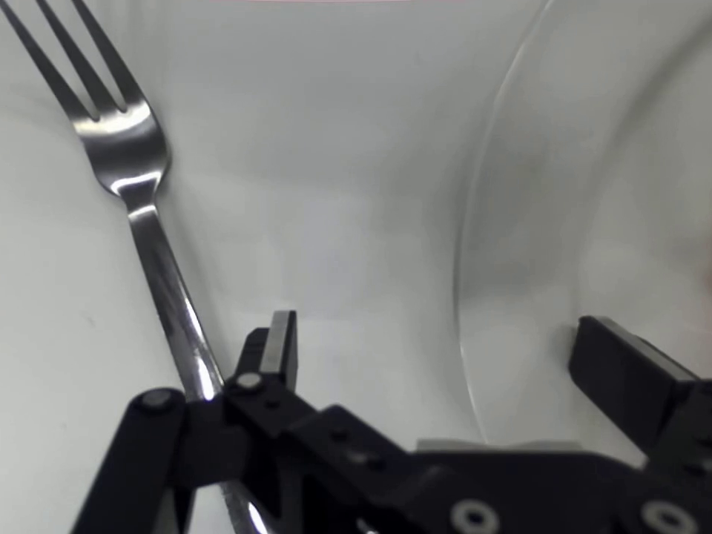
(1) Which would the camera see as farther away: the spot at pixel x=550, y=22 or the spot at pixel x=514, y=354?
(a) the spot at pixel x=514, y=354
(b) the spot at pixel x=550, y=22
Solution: (a) the spot at pixel x=514, y=354
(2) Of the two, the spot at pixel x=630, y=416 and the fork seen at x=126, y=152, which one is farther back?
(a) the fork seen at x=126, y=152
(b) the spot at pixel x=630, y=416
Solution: (a) the fork seen at x=126, y=152
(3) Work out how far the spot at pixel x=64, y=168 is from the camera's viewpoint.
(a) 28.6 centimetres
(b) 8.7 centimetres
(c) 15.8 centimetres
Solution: (c) 15.8 centimetres
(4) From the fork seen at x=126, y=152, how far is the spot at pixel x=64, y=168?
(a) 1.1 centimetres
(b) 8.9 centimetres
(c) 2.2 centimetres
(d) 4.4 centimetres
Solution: (c) 2.2 centimetres
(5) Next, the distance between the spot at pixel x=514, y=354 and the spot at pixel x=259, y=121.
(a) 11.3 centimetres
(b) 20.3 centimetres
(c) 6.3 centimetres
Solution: (a) 11.3 centimetres
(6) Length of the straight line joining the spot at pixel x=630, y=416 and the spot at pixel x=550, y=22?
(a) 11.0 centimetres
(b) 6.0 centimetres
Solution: (a) 11.0 centimetres
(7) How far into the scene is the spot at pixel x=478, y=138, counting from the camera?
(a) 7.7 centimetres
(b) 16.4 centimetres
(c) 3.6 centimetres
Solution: (b) 16.4 centimetres
